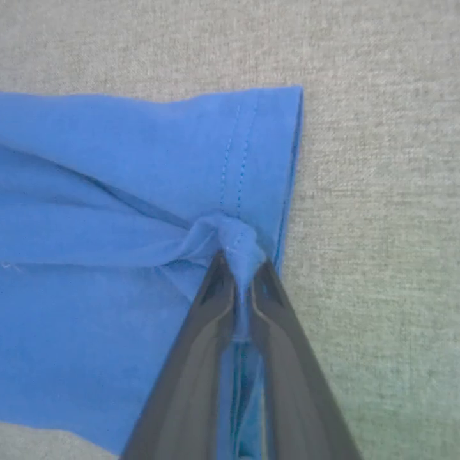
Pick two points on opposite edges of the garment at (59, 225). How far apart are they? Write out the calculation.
True size ~ 13.3 cm
Edges: (56, 428), (61, 96)
Size in pixels = sqrt((61 - 56)**2 + (428 - 96)**2) = 332 px
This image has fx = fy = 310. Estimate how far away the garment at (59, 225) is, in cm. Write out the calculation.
Distance from the camera = focal length * true size / size in pixels = 310 * 13.3 / 332 = 12.4 cm
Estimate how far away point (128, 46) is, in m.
0.12
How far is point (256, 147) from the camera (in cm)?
9.6
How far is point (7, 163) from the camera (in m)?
0.13
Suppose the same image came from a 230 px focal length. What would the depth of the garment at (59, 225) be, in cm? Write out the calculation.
Distance from the camera = focal length * true size / size in pixels = 230 * 13.3 / 332 = 9.2 cm
